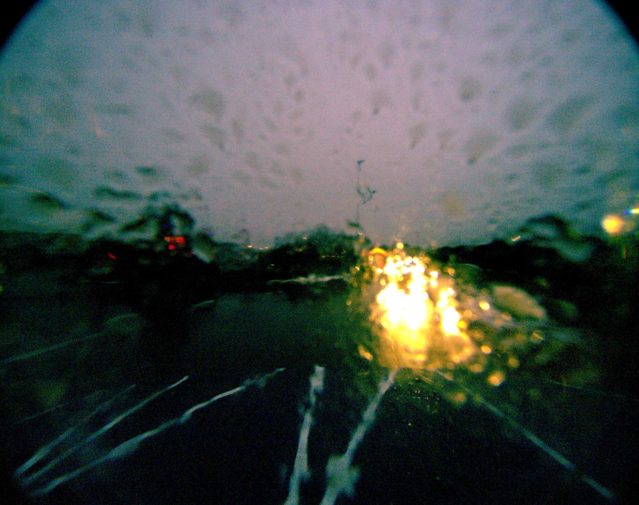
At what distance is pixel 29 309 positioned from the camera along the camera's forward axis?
8.05m

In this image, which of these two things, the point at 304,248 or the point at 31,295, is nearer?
the point at 31,295

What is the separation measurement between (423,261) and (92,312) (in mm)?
24899

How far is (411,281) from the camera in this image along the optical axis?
48.0ft

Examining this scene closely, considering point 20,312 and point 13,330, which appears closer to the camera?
point 13,330

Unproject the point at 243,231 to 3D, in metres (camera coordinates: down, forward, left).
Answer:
(-3.98, 38.61, 13.26)

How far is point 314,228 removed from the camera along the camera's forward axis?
31.7 metres

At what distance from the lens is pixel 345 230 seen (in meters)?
46.6

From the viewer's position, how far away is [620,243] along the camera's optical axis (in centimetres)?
1454

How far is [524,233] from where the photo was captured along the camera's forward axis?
212ft

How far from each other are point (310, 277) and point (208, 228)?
24448 mm

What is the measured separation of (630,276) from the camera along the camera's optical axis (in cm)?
239

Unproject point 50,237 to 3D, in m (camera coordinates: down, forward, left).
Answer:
(-5.29, 65.90, 79.36)

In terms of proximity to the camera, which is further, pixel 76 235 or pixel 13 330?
pixel 76 235

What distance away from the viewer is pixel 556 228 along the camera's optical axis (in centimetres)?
6318

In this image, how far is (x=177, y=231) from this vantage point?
47.8 feet

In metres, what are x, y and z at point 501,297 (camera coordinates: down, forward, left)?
(1.29, 6.90, -5.54)

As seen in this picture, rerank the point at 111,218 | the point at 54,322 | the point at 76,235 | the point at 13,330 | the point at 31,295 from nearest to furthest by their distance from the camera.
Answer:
the point at 13,330
the point at 54,322
the point at 31,295
the point at 111,218
the point at 76,235

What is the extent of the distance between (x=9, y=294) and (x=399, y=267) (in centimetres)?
2235

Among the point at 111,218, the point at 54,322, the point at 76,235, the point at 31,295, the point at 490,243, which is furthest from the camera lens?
the point at 76,235

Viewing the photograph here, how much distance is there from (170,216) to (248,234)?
25.2m

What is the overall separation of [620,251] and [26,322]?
30.1m

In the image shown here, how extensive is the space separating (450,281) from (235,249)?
67760 mm
